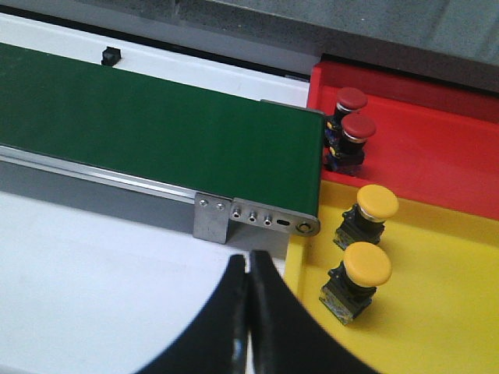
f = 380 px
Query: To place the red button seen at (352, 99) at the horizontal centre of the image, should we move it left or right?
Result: Left
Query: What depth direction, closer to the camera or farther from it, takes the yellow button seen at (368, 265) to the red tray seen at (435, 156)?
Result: Farther
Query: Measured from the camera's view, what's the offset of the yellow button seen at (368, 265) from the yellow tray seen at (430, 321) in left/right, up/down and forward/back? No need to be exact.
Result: 75 mm to the left, 64 mm up, 57 mm back
